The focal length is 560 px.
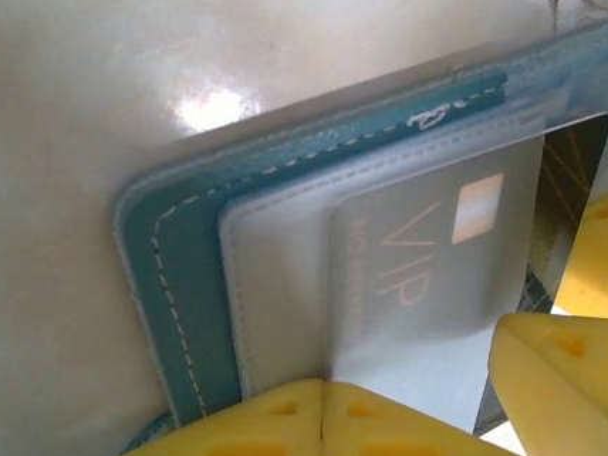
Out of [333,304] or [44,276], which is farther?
[333,304]

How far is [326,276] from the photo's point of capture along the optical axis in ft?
0.268

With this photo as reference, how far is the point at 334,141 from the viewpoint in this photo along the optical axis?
0.236 feet

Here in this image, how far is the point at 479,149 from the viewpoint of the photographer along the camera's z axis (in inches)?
3.31

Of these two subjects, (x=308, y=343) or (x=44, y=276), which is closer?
(x=44, y=276)

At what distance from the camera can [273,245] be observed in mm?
74

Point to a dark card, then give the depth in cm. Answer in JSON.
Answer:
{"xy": [576, 185], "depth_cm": 10.1}

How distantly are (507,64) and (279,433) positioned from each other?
0.061 metres

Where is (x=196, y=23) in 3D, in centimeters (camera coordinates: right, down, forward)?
(-1.1, -2.1, 5.6)

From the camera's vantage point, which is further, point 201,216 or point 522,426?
point 522,426

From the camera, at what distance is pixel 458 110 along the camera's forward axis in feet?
0.261

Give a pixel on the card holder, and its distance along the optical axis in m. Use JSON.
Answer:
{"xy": [171, 272], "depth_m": 0.068}

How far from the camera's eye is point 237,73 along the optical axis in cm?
6.1

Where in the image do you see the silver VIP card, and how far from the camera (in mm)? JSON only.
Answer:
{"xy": [426, 272], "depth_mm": 93}

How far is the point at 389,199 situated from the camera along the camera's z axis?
0.262ft

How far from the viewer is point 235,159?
0.065 m

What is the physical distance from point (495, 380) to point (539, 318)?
16 mm

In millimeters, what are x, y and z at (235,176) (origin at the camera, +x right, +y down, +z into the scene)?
(-8, -6, 66)

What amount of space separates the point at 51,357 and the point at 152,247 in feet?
0.062
